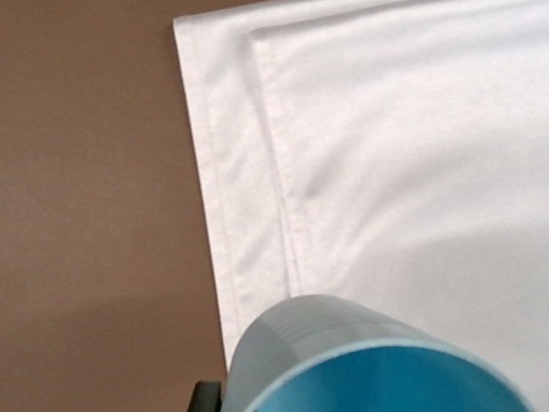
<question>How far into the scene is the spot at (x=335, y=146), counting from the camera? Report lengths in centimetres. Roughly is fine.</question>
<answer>Depth: 33 centimetres.</answer>
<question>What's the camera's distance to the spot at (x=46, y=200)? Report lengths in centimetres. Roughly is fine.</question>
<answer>33 centimetres or so.</answer>
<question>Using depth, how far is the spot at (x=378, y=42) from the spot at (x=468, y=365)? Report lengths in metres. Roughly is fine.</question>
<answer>Straight line: 0.22 metres.</answer>
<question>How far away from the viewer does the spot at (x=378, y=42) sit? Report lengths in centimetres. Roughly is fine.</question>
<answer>Somewhere near 33 centimetres.</answer>
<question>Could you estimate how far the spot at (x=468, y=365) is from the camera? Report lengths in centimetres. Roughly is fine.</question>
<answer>Approximately 16 centimetres.</answer>
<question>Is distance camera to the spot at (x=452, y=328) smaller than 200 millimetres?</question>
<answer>no</answer>
